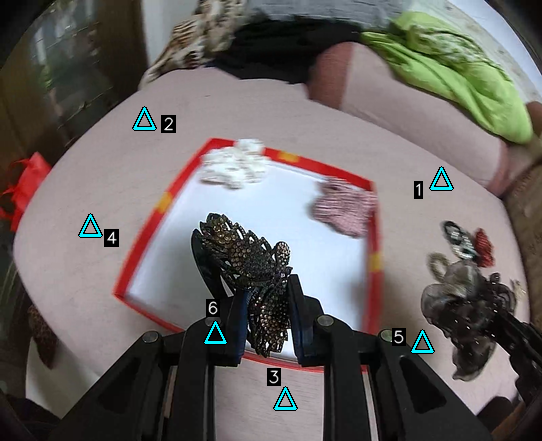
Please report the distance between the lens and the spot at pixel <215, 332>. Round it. Estimated at 0.07 meters.
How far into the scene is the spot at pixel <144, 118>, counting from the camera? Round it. The spot at pixel <144, 118> sits about 0.38 meters away.
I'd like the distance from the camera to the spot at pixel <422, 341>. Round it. 0.19 meters, roughly.
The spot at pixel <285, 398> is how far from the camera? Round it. Approximately 0.15 meters.
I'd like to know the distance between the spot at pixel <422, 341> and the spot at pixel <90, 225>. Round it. They're about 0.50 meters apart.
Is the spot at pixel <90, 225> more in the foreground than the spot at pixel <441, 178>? yep
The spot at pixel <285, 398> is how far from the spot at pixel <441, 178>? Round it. It's about 0.56 meters.
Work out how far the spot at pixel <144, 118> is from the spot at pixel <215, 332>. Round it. approx 0.51 meters
